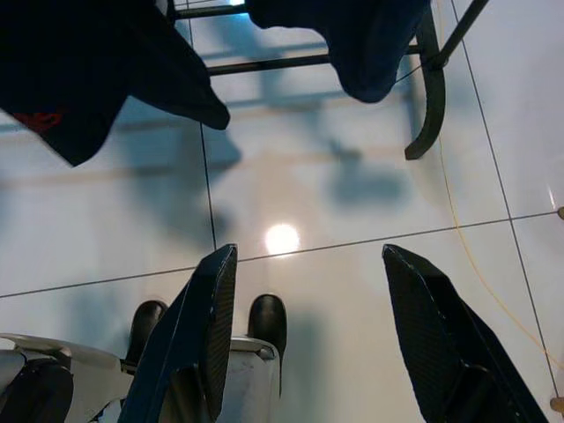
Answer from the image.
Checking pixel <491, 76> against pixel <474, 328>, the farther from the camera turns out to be pixel <491, 76>.
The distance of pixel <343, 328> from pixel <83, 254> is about 0.52 m.
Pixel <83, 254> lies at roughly 0.69 m from the camera.
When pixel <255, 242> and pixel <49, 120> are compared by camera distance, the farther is pixel <255, 242>.
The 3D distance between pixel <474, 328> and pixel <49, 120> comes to 0.33 m.
